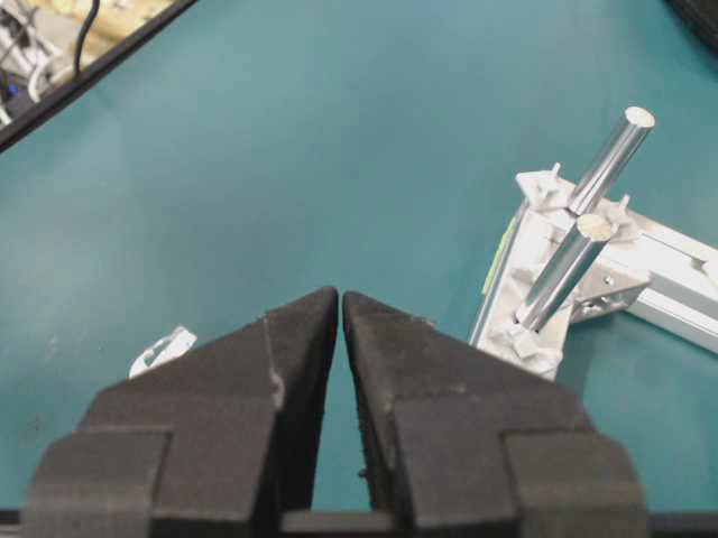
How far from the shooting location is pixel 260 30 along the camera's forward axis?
1.328 ft

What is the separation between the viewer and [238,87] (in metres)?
0.366

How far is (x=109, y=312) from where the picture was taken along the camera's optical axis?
0.265 m

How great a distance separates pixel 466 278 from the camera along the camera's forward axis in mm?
319

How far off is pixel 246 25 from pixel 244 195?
0.137 m

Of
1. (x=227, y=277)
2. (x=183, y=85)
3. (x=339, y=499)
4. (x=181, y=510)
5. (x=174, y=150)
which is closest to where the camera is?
(x=181, y=510)

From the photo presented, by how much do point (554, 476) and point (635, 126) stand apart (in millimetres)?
225

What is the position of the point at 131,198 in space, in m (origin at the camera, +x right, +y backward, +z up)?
(-0.092, -0.302, 0.033)

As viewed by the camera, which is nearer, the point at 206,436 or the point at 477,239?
the point at 206,436

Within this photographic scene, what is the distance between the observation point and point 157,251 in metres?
0.288

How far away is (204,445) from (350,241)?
9.58 inches

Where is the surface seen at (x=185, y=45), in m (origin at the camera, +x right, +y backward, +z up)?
(-0.088, -0.380, 0.122)

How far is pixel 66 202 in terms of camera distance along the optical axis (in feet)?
0.959

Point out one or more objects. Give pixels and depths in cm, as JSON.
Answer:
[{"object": "plug", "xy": [162, 350], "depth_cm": 25.8}]

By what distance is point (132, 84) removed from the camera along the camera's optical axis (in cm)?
34.9

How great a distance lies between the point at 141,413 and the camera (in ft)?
0.267

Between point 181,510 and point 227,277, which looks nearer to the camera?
point 181,510

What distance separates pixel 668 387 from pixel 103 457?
0.279m
